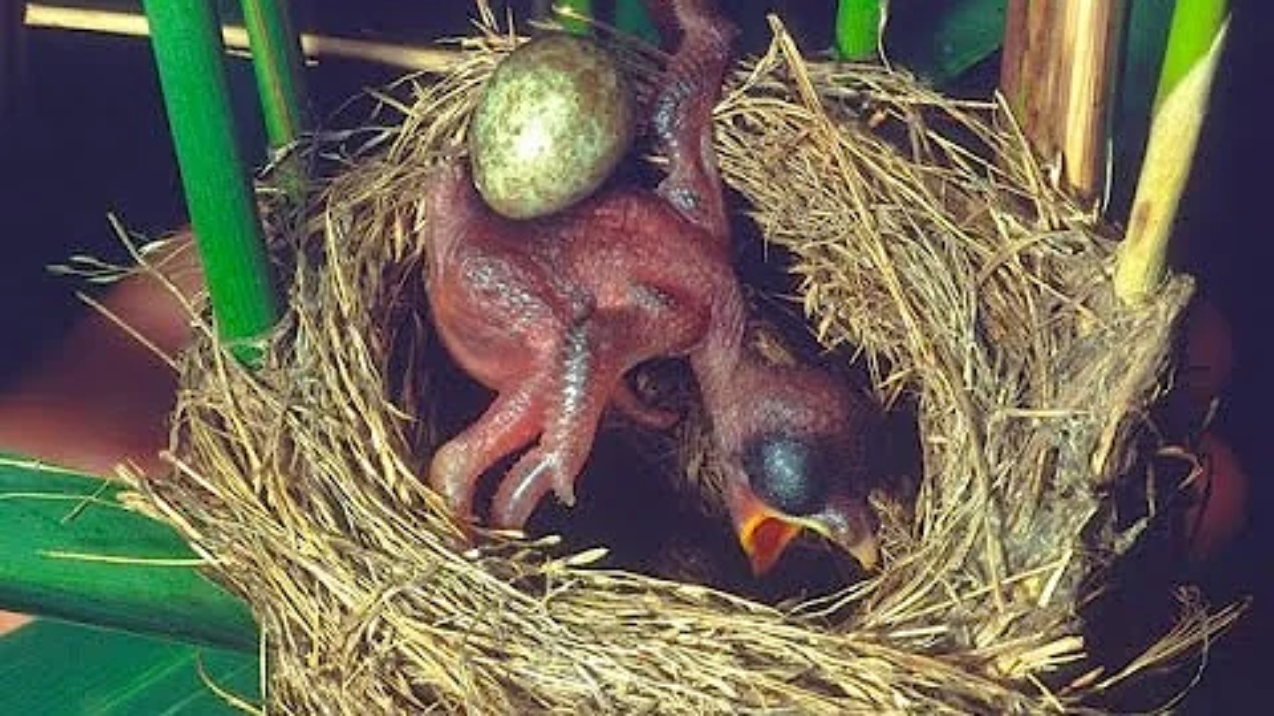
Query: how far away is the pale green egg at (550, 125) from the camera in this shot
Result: The camera is separated from the pale green egg at (550, 125) by 255 millimeters.
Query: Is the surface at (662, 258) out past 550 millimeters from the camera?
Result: No
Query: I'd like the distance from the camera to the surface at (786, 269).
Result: The surface at (786, 269) appears at a camera distance of 282 millimeters.
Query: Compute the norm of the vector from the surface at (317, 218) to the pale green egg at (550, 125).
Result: Taking depth into account, the surface at (317, 218) and the pale green egg at (550, 125) are 31 millimeters apart.
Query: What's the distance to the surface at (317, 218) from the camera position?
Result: The depth of the surface at (317, 218) is 273 millimeters.
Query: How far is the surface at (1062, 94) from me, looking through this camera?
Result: The surface at (1062, 94) has a depth from the camera of 260 millimeters.
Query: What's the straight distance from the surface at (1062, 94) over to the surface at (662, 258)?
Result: The actual distance between the surface at (1062, 94) and the surface at (662, 258) is close to 41 millimeters.
